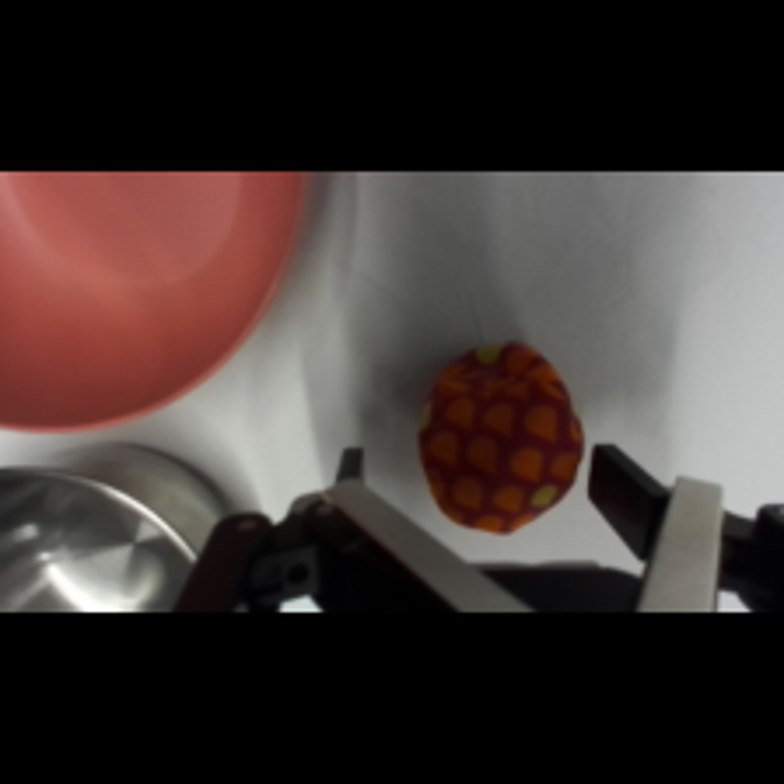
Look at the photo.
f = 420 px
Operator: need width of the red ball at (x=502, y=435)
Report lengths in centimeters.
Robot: 5.0
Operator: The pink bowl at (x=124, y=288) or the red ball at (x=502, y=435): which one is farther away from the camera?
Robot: pink bowl
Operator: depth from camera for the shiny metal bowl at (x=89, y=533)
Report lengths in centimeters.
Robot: 20.9
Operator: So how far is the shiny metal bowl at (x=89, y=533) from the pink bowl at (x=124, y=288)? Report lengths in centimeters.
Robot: 12.4
